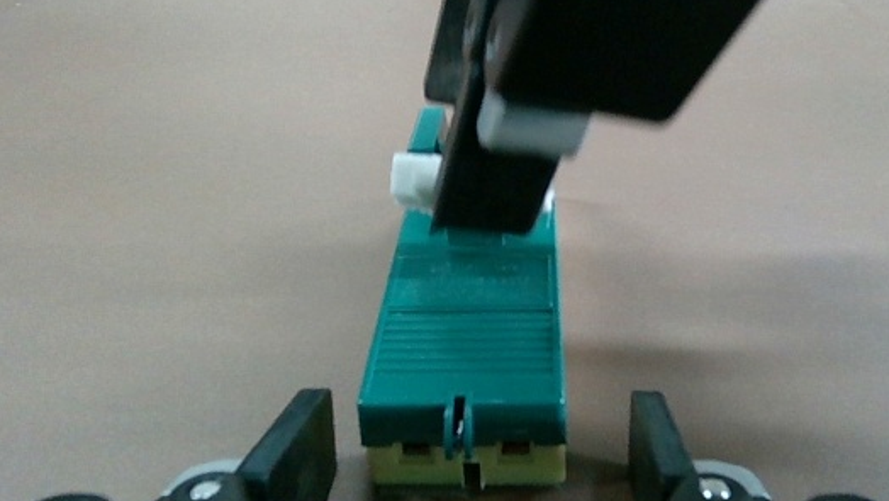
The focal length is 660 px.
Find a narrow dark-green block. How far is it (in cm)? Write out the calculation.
Position in the image: (465, 330)
Endpoints: (372, 351), (560, 344)
Apparent size = sqrt((560 - 372)^2 + (351 - 344)^2) = 188 px
Actual size: about 4.1 cm
Depth = focal length * actual size / apparent size = 660 * 4.1 / 188 = 14.4 cm
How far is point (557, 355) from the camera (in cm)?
14.3
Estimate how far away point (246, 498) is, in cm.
10.9
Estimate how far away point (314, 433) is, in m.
0.14
